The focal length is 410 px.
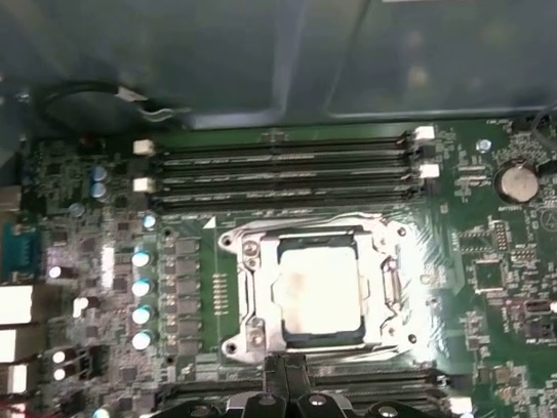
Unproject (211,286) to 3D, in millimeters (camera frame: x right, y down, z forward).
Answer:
(-36, 42, 216)

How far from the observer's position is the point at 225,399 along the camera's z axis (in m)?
0.20

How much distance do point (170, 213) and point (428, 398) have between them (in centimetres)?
16.5

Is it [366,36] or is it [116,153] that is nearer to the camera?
[366,36]

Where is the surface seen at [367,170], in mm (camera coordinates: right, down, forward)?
(49, -21, 229)

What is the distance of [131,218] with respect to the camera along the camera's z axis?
0.22 meters

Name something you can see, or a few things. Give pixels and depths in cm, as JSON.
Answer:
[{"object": "cpu", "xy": [320, 288], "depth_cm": 21.1}]

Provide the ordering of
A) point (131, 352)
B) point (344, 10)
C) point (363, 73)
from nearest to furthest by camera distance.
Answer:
point (344, 10)
point (363, 73)
point (131, 352)

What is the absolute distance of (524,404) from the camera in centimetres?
21.4

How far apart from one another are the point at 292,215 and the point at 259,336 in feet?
0.22

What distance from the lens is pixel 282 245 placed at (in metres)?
0.22

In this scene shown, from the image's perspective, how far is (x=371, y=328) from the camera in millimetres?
210

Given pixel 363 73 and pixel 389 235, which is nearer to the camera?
pixel 363 73

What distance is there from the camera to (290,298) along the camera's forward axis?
0.21 metres

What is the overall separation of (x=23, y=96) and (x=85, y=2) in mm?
73

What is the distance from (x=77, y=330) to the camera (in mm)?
209

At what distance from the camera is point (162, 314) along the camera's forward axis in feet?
0.70

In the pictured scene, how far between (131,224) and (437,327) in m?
0.17
